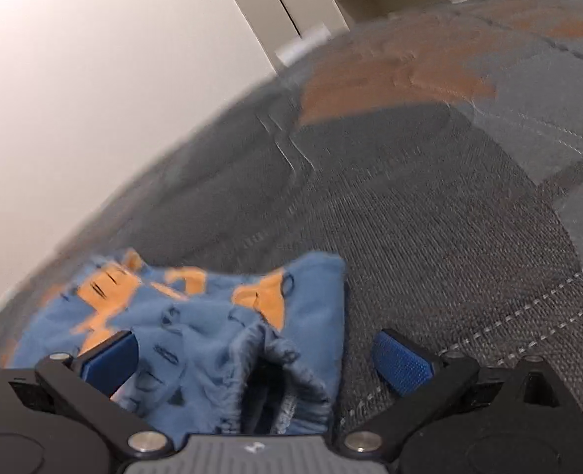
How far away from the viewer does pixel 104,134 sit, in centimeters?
135.4 cm or so.
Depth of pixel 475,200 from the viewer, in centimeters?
20.4 cm, roughly.
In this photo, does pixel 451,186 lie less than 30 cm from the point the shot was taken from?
Yes.
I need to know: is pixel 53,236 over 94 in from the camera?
No.
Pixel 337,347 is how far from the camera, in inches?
I'd estimate 6.1 in.
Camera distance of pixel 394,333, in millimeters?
Close to 124 mm.
